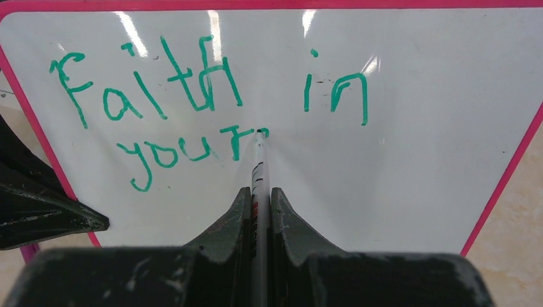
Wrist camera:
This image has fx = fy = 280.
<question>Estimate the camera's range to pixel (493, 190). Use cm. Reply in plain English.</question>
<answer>Its depth is about 21.2 cm.</answer>
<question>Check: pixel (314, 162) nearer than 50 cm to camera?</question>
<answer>Yes.</answer>
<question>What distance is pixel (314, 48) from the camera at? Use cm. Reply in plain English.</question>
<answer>Estimated at 16.1 cm.</answer>
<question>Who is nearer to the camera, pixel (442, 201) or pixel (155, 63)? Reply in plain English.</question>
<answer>Closer: pixel (155, 63)</answer>
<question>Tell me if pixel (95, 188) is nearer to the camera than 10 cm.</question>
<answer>No.</answer>
